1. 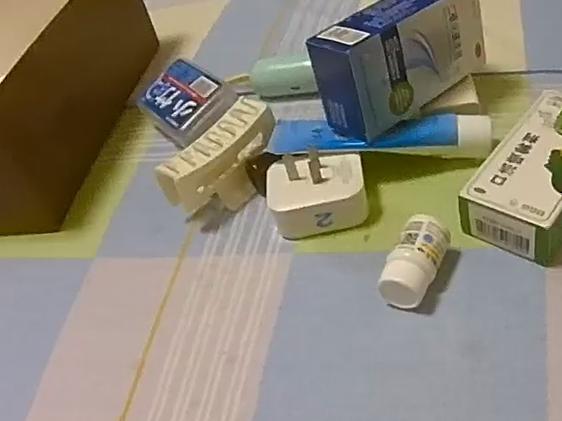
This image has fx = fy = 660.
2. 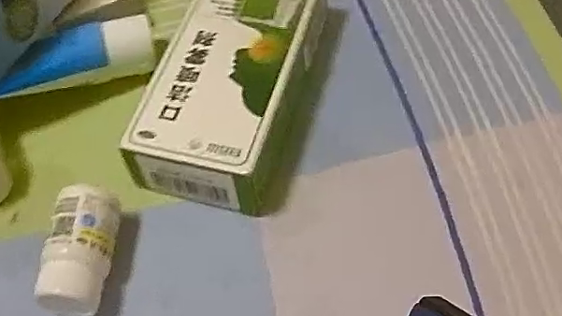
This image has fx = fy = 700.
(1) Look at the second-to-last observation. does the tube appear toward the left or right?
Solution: right
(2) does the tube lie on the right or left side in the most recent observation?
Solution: left
